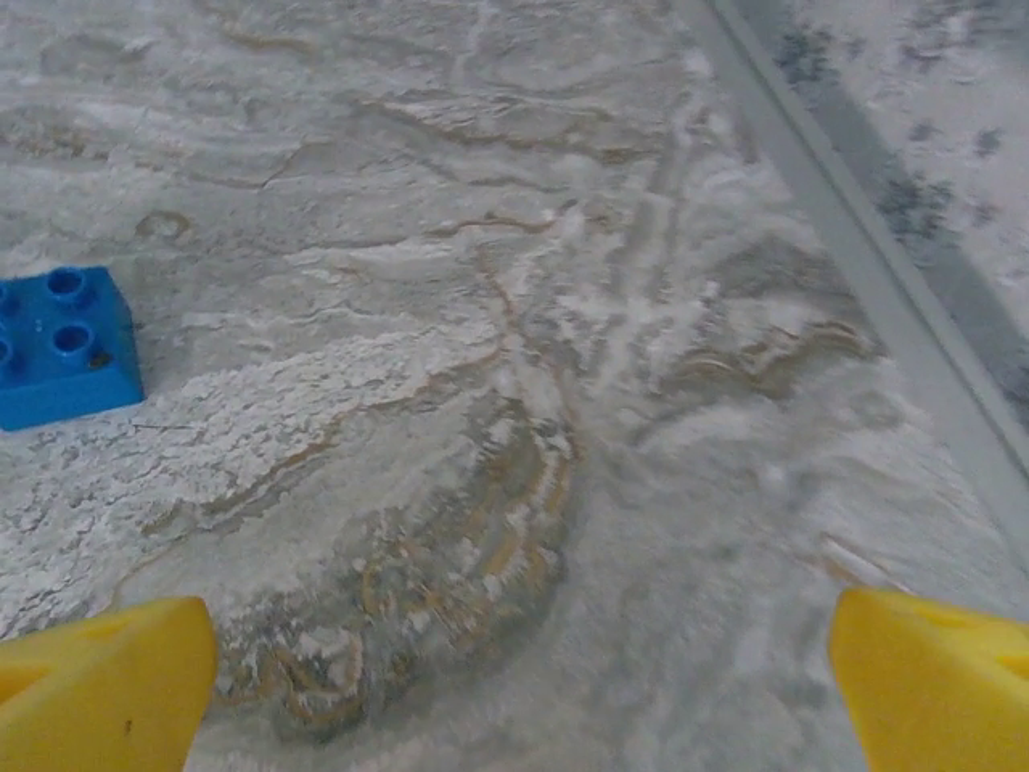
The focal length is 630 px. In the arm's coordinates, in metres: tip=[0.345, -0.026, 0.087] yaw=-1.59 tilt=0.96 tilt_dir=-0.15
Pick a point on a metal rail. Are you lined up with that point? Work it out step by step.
Metal rail: pixel (836, 209)
Spot straight below the gripper: (469, 669)
Gap right in the image: about 0.162 m
Gap up in the image: about 0.190 m
Image right, in the arm's axes = (cos(yaw), sin(yaw)) = (cos(-1.59), sin(-1.59)) = (-0.019, -1.000)
Image up, in the arm's axes = (-sin(yaw), cos(yaw)) = (1.000, -0.019)
Move = gap right * image right + gap up * image up = 0.162 * (-0.019, -1.000) + 0.190 * (1.000, -0.019) = (0.187, -0.166) m
Goal = tip + move = (0.345, -0.026) + (0.187, -0.166) = (0.532, -0.192) m
Length of the move = sqrt(0.187^2 + (-0.166)^2) = 0.250 m
Lined up (within 0.02 m)? 0.250 >= 0.02, so no
